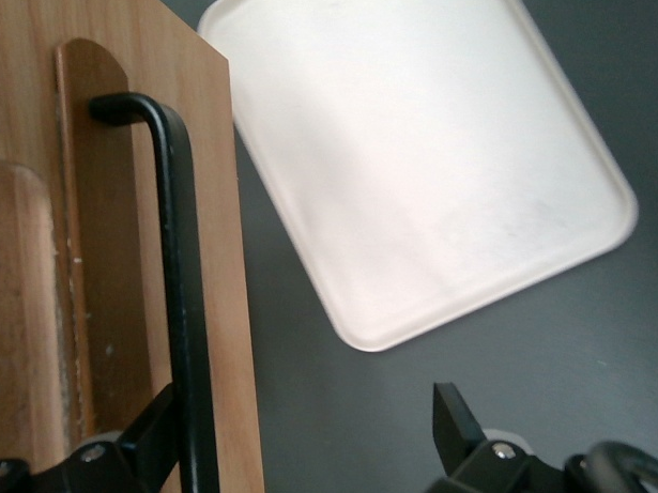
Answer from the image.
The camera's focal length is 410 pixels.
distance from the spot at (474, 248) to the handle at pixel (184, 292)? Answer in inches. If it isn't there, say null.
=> 11.5 inches
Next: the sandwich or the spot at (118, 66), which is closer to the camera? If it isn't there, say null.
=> null
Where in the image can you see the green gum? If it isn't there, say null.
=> null
